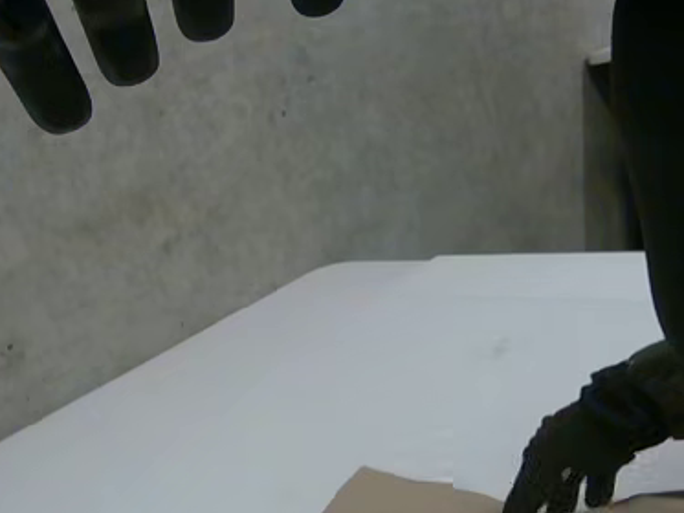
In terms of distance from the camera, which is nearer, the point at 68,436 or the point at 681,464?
the point at 681,464

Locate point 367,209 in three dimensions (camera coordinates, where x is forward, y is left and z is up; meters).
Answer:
(1.066, -0.038, 0.068)

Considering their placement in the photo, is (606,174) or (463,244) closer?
(463,244)

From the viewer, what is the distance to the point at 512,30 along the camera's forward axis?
1.40m

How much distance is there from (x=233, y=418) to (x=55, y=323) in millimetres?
242

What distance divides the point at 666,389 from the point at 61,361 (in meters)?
0.59

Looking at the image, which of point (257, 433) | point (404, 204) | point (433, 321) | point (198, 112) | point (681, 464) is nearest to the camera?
point (681, 464)

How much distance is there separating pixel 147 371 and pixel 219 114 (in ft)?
1.04

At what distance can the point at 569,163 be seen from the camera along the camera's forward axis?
159.4cm

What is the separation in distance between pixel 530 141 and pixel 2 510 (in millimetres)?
1205

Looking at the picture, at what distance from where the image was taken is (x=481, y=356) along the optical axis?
568mm

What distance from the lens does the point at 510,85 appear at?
139.4cm

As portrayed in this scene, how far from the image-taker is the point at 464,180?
1.27 metres

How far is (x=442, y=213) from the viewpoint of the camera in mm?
1214

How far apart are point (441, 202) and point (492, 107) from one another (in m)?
0.26

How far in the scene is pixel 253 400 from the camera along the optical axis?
1.958ft

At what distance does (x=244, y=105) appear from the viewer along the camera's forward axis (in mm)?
891

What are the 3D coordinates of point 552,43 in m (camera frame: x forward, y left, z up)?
(1.541, -0.446, 0.451)

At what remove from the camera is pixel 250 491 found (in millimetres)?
457

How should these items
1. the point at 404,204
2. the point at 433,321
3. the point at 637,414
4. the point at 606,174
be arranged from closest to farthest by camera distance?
the point at 637,414 < the point at 433,321 < the point at 404,204 < the point at 606,174

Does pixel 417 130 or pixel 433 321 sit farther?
pixel 417 130

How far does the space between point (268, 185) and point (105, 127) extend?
0.23m

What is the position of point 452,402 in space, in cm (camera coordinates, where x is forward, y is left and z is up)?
(50.7, -7.8, -10.4)
